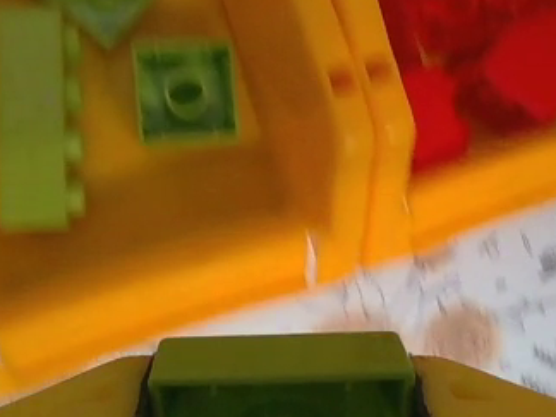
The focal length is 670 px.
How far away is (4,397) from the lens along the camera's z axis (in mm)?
191

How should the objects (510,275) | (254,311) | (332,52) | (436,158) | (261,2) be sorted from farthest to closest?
(510,275), (254,311), (436,158), (261,2), (332,52)

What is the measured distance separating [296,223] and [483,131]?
0.274ft

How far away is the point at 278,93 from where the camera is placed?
204 millimetres

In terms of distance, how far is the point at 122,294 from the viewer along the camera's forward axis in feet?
0.61

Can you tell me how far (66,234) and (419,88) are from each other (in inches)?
4.93

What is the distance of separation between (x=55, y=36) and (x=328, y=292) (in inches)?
4.98

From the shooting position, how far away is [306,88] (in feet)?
0.58

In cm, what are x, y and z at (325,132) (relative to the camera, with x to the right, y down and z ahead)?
(1.2, -2.0, 17.1)

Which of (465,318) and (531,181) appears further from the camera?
(465,318)

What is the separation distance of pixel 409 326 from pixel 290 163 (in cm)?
8.1

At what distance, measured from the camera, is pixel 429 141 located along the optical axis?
0.21 metres

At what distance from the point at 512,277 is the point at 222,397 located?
0.20 metres

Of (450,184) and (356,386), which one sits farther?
(450,184)

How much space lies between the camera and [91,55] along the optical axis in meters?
0.22

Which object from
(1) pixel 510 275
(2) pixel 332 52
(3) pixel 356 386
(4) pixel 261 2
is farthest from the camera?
(1) pixel 510 275

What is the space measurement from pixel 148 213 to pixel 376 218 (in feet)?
0.27

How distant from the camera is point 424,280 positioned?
0.823 ft

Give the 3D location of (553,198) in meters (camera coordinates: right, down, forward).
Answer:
(0.093, -0.004, 0.227)

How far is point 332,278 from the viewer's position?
0.21 m

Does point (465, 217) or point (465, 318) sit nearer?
point (465, 217)

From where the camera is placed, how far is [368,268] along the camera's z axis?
0.21m

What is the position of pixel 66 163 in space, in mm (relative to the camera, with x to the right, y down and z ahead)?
(-62, -13, 194)
